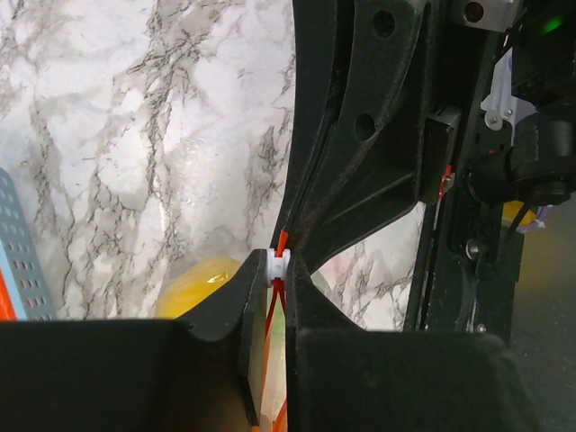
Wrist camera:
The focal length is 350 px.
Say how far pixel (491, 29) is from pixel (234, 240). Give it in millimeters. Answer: 290 millimeters
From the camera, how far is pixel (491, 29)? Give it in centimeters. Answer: 10.6 centimeters
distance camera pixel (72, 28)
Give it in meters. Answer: 0.342 meters
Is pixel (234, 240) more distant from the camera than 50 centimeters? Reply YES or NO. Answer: NO
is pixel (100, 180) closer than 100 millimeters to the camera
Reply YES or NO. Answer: NO
